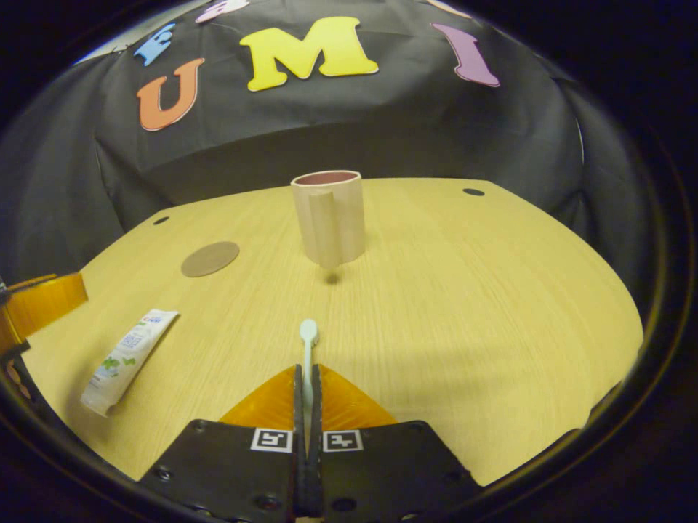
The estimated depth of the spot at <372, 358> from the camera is 15.6 centimetres.
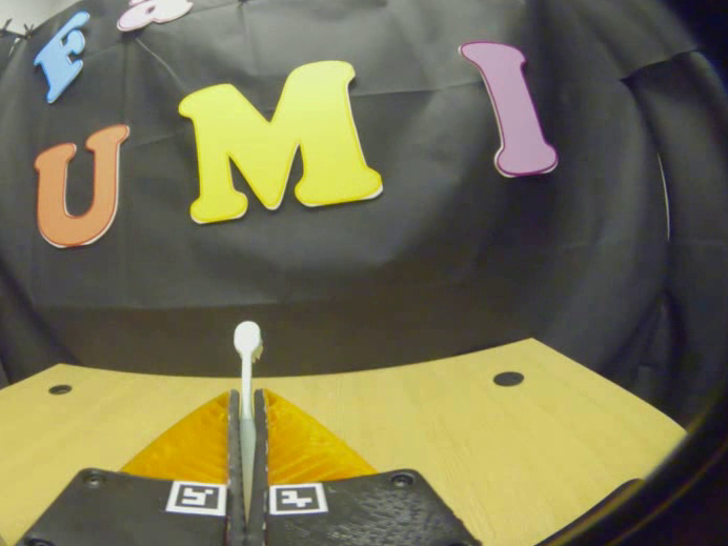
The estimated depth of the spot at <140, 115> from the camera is 52.9 centimetres.
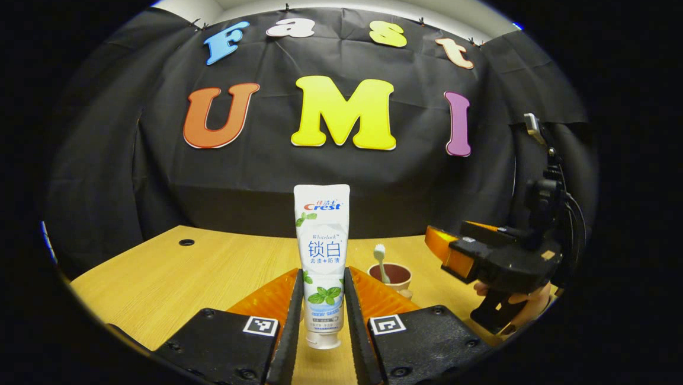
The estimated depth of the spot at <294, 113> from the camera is 55.8 centimetres.
